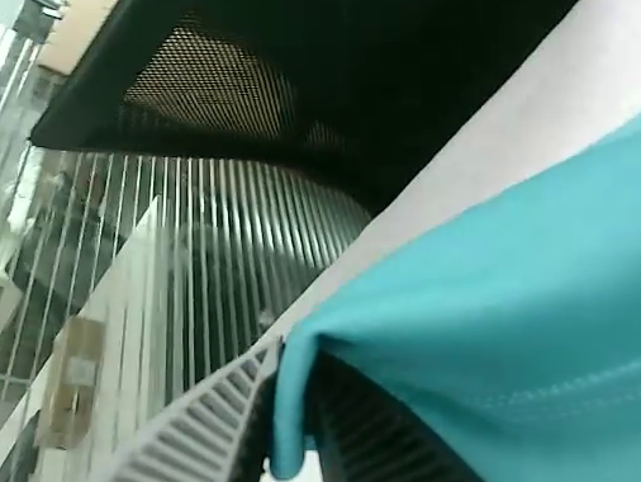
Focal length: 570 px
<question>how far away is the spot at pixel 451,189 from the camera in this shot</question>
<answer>0.406 m</answer>
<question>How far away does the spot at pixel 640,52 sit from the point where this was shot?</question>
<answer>0.323 m</answer>
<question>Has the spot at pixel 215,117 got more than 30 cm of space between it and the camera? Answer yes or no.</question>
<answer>yes</answer>
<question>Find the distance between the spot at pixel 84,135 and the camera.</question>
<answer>0.530 m</answer>
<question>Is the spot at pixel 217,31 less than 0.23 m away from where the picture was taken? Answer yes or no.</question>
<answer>no</answer>
